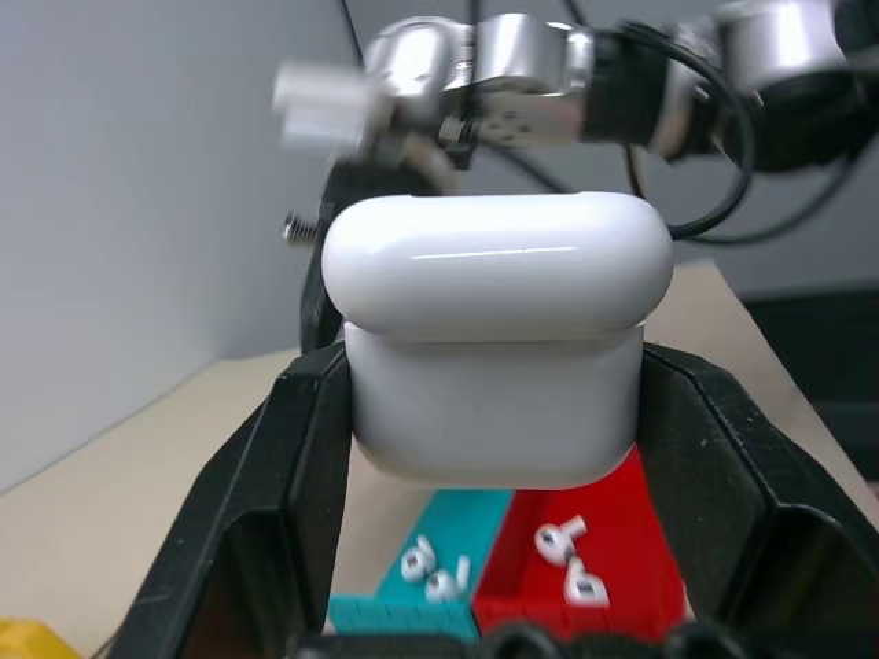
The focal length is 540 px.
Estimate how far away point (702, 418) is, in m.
0.07
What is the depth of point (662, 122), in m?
0.28
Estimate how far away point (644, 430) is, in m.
0.09
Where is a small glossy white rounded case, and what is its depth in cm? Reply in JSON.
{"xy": [496, 312], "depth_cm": 7.5}
